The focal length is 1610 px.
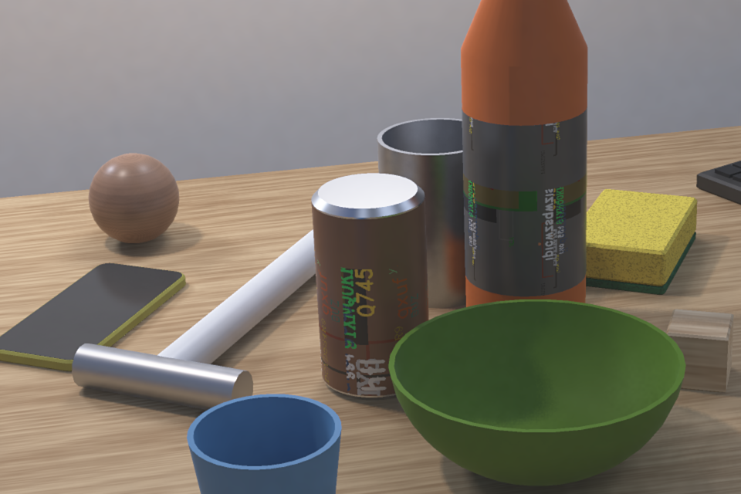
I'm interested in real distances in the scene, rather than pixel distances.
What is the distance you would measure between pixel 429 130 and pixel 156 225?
8.65 inches

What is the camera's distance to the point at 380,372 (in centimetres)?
94.5

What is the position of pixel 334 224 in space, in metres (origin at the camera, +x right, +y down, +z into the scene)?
(-0.020, -0.013, 0.915)

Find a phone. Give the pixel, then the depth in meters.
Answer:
(89, 314), 1.067 meters

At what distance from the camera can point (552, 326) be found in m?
0.94

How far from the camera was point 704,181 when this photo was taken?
1.25 meters

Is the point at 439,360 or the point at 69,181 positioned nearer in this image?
the point at 439,360

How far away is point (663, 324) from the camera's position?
1035 millimetres

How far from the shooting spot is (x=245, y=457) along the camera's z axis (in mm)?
792

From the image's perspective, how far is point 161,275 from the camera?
3.685 ft

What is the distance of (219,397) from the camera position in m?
0.94

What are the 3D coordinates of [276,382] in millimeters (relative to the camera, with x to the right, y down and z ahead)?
(-57, 83, 983)

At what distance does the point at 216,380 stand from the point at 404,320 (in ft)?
0.38

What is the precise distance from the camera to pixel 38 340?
1.03 m

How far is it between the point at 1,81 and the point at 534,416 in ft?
2.27

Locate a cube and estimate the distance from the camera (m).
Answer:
(704, 347), 0.937 m

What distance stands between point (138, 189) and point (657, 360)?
435 millimetres

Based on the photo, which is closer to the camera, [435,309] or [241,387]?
[241,387]

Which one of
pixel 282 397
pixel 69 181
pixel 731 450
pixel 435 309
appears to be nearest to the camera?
pixel 282 397
